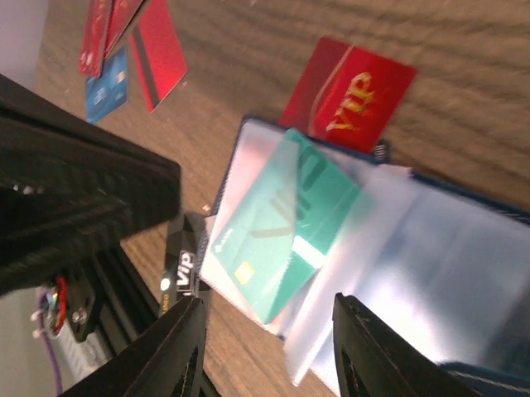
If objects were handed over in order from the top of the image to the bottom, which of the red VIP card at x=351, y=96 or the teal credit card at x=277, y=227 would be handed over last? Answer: The teal credit card.
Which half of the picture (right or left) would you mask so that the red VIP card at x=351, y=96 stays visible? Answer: Left.
